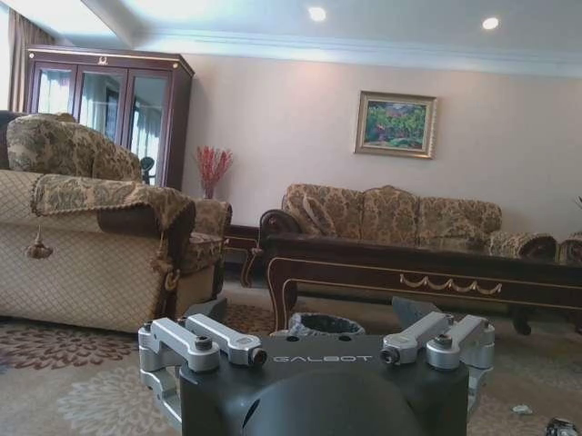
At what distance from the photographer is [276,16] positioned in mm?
3434

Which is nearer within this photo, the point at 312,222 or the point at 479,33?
the point at 312,222

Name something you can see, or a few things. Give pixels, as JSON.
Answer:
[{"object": "bin", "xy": [326, 323]}]

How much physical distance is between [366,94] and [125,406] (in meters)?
3.528

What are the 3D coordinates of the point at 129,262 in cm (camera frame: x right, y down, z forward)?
(-67.8, 16.2, 147.5)

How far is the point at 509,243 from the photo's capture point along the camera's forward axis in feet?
9.367

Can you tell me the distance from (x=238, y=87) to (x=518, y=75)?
2914mm

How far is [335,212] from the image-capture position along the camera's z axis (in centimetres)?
341.1

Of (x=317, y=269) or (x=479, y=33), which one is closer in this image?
(x=317, y=269)

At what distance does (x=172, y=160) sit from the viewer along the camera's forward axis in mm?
3560

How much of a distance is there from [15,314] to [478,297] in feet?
6.697

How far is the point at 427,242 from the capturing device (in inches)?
125.83

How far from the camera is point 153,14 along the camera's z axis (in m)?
3.563

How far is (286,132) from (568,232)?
301.4cm

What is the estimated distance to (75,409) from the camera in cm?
99.7

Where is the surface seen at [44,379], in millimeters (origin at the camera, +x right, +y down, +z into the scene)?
(-800, 499, 1138)

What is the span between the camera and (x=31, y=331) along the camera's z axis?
152.8 cm

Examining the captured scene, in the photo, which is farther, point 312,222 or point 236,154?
point 236,154
